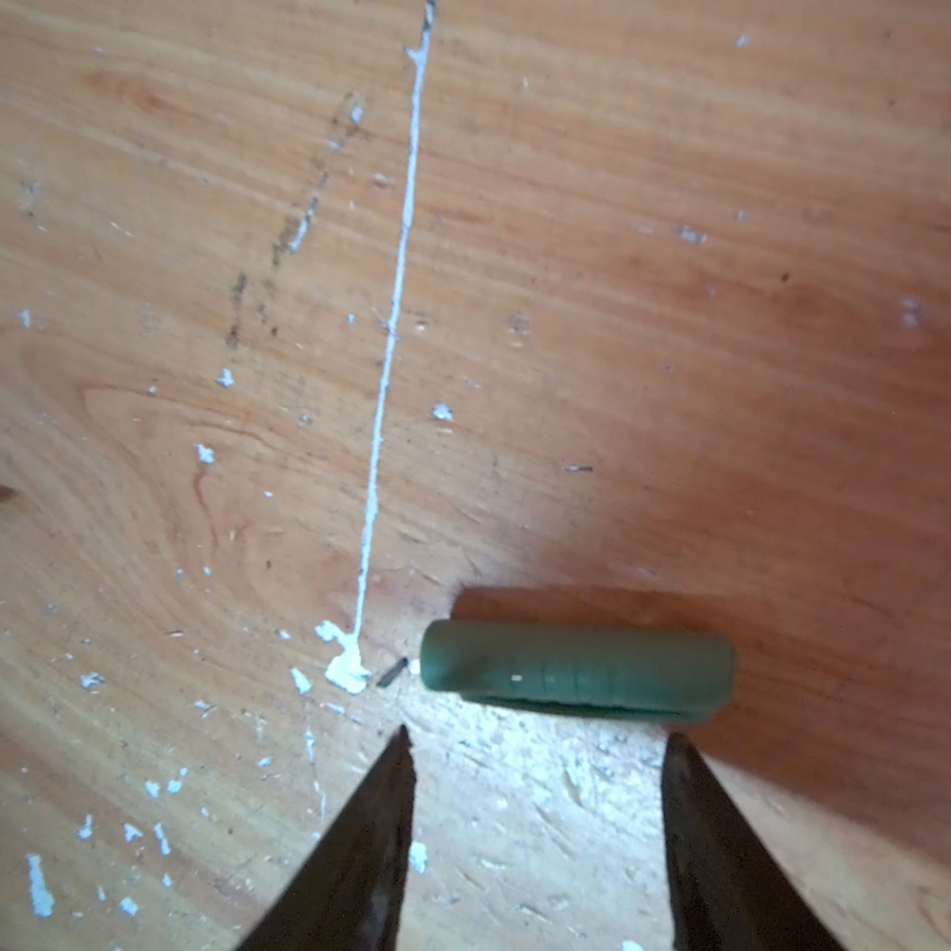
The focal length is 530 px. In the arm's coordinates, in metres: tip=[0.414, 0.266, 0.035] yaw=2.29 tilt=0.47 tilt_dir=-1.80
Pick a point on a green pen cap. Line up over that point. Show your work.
Green pen cap: pixel (578, 673)
Going straight down, the gripper lands at: (563, 722)
Gap right in the picture ~ 0.005 m
Gap up in the picture ~ 0.014 m
Picture right, in the arm's axes = (cos(yaw), sin(yaw)) = (cos(2.29), sin(2.29)) = (-0.659, 0.752)
Picture up, in the arm's axes = (-sin(yaw), cos(yaw)) = (-0.752, -0.659)
Move = gap right * picture right + gap up * picture up = 0.005 * (-0.659, 0.752) + 0.014 * (-0.752, -0.659) = (-0.014, -0.005) m
Goal = tip + move = (0.414, 0.266) + (-0.014, -0.005) = (0.400, 0.261) m
Length of the move = sqrt((-0.014)**2 + (-0.005)**2) = 0.015 m
Already lined up (within 0.02 m)? 0.015 < 0.02, so yes
